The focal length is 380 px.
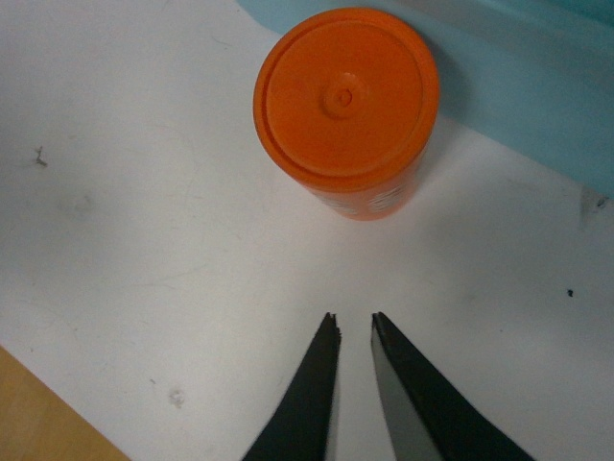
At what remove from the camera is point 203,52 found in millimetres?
188

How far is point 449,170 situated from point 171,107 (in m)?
0.14

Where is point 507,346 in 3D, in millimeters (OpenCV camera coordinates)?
(84, 47, 160)

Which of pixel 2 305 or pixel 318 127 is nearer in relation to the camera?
pixel 318 127

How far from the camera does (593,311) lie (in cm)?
15.3

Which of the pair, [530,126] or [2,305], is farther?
[2,305]

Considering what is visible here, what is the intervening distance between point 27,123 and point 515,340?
10.83 inches

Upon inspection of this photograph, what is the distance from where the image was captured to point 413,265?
168mm

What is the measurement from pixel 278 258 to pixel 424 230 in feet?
0.22

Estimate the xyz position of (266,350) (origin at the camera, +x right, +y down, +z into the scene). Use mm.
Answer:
(-20, 55, 184)

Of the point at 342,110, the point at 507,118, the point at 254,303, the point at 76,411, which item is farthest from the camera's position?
the point at 76,411

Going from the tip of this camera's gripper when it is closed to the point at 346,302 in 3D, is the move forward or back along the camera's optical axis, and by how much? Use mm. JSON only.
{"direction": "forward", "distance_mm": 74}

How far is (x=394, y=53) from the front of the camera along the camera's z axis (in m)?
0.10

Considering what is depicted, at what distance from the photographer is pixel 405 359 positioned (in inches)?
3.10

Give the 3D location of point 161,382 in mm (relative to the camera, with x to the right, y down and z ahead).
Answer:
(-76, 76, 196)

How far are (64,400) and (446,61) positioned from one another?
24.8 centimetres

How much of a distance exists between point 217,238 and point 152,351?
0.228 ft

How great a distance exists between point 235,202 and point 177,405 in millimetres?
109

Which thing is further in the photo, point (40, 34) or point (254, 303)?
point (40, 34)

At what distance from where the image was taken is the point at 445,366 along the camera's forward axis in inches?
6.49

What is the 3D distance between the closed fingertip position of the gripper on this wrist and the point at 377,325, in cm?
1.2

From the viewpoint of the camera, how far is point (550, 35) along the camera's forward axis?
0.07 metres

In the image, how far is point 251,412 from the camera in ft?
0.61

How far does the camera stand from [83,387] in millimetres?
208

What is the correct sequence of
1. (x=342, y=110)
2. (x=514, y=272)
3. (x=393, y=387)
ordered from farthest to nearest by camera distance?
1. (x=514, y=272)
2. (x=342, y=110)
3. (x=393, y=387)

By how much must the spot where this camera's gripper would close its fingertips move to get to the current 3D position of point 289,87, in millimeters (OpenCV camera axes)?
(-13, -62, 2)

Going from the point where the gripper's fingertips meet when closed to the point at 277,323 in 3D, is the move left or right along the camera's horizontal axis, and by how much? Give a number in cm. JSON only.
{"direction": "left", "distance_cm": 2.2}
